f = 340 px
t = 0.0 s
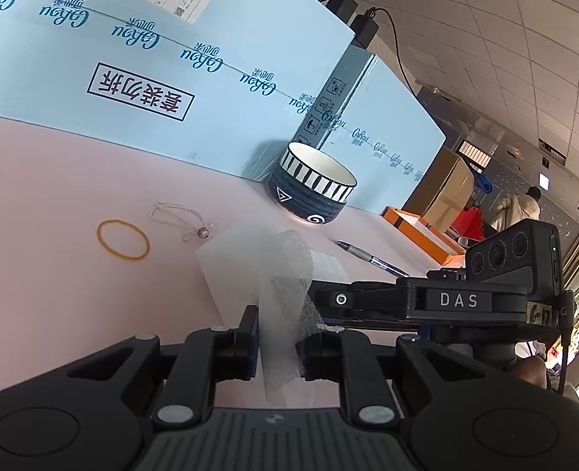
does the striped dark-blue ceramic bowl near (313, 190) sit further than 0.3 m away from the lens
yes
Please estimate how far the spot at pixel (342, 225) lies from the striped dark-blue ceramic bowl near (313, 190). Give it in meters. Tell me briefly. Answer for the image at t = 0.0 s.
About 0.16 m.
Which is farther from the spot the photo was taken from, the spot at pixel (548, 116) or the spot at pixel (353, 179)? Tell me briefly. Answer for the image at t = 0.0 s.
The spot at pixel (548, 116), I'd say.
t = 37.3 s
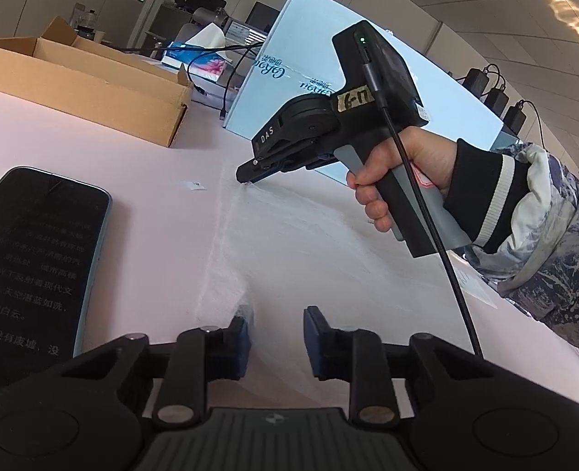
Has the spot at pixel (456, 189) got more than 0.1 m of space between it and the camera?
yes
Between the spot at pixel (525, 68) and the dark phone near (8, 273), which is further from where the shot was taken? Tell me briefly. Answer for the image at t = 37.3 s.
Looks like the spot at pixel (525, 68).
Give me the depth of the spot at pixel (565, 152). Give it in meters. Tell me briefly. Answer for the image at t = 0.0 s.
The depth is 3.85 m.
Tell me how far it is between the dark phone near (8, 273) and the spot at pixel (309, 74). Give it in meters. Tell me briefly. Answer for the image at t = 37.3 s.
Straight line: 0.52 m.
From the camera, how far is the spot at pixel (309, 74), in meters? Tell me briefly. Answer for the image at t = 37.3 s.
Roughly 0.52 m from the viewpoint.
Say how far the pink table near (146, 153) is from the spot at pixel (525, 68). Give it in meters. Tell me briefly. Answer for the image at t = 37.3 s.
Around 4.89 m, point to point.
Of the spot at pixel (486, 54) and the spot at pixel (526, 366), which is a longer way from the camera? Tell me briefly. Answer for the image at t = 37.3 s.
Looks like the spot at pixel (486, 54).
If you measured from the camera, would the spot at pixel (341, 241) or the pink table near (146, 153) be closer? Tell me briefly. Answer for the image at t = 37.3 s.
the pink table near (146, 153)
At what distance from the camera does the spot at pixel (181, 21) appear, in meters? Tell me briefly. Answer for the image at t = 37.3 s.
Roughly 3.06 m from the viewpoint.
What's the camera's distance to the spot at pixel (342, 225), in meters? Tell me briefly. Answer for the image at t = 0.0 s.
0.58 m, roughly.
